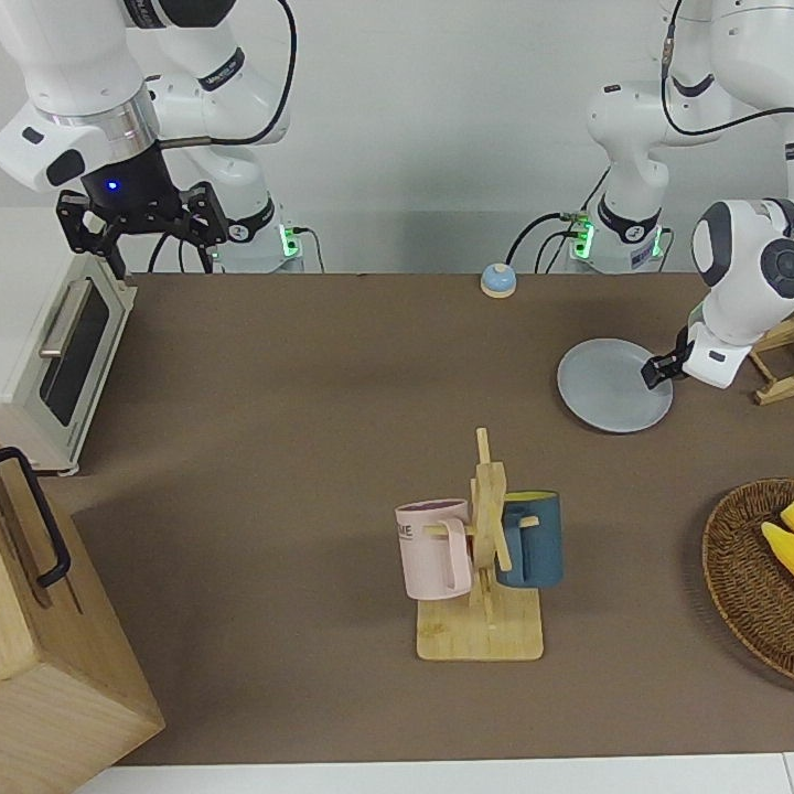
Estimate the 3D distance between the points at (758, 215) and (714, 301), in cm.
11.6
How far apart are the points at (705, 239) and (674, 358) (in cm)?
20.1
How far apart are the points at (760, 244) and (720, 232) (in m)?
0.060
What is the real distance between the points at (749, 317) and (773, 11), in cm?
35.1
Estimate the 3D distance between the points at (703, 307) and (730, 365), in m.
0.086
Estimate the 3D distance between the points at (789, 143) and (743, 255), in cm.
19.5
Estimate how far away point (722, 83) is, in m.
0.853
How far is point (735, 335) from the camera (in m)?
0.878
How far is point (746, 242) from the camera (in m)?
0.822
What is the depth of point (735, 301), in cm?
83.1
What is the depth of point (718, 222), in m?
0.850
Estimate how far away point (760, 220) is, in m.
0.832
